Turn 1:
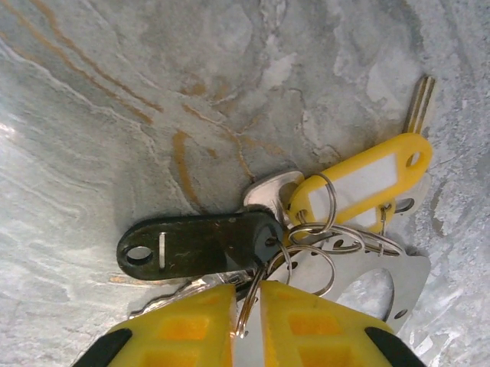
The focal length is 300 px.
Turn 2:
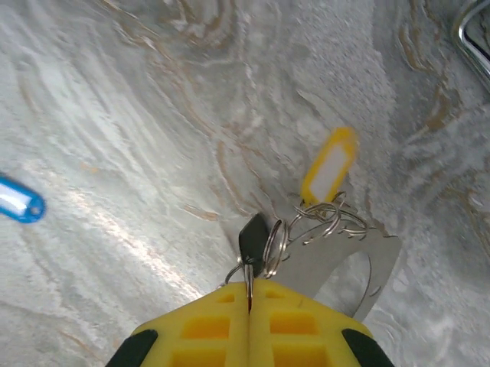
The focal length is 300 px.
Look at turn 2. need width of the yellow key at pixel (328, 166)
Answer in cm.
approx. 2.3 centimeters
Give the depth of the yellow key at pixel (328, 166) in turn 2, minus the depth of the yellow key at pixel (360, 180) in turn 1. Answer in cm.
10.4 centimeters
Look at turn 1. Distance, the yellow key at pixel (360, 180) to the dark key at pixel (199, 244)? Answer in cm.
approx. 5.4 centimeters
